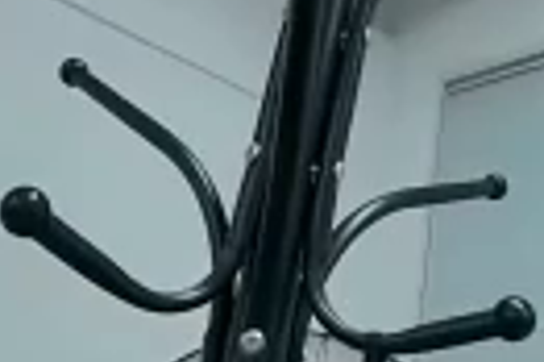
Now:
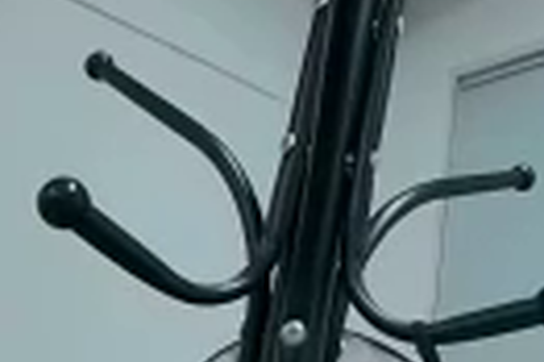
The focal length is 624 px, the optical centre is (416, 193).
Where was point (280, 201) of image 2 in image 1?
[243, 211]
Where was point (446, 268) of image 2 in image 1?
[432, 273]
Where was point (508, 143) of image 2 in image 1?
[489, 150]
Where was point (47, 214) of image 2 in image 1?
[9, 222]
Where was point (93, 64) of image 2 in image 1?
[67, 70]
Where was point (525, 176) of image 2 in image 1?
[498, 185]
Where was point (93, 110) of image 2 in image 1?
[66, 116]
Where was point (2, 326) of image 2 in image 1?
out of view
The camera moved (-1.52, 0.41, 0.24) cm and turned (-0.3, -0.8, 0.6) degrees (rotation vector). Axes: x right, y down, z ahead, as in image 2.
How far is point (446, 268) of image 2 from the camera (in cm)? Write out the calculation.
Same point in image 1: (432, 273)
Lens distortion: small
Without the rotation = (432, 273) rotated by (0.3, 0.8, -0.6) degrees = (442, 270)
Disparity in x = 442 - 446 = -4 px, too small to triangulate
Depth by eye: about 185.5 cm
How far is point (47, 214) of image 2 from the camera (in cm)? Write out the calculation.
Same point in image 1: (9, 222)
Lens distortion: too large to triangulate
Depth by eye: about 22.7 cm
